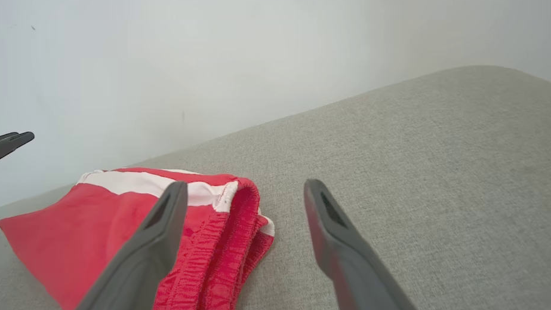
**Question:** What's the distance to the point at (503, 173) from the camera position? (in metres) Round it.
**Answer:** 0.22 metres

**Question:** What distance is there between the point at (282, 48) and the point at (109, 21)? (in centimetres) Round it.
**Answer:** 31 centimetres

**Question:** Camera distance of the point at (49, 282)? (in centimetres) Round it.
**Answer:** 23 centimetres

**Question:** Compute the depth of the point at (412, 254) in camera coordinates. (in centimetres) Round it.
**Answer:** 18 centimetres

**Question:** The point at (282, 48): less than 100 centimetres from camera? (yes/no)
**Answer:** Yes

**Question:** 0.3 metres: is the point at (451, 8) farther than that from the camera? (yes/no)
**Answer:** Yes

